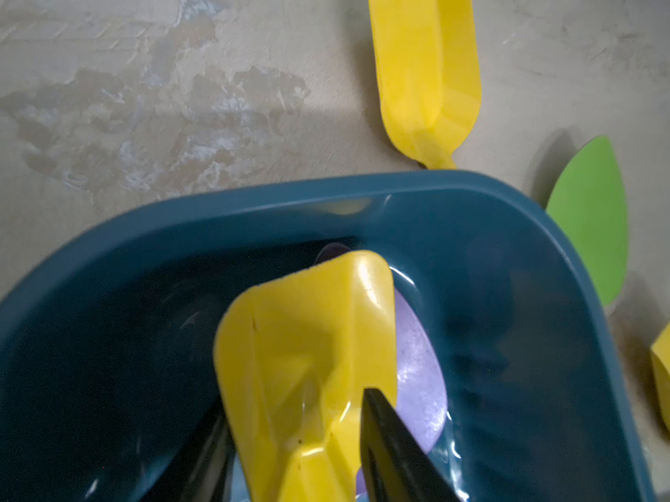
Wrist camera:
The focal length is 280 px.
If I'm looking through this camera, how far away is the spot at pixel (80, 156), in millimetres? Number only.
100
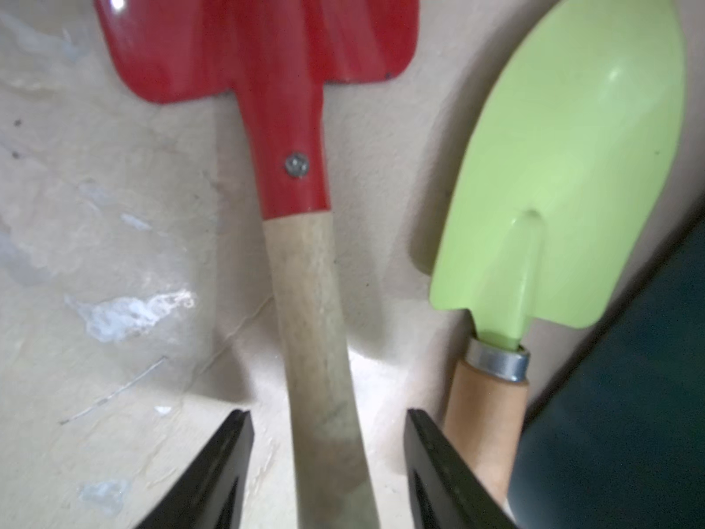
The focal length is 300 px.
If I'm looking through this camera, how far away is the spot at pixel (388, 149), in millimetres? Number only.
81
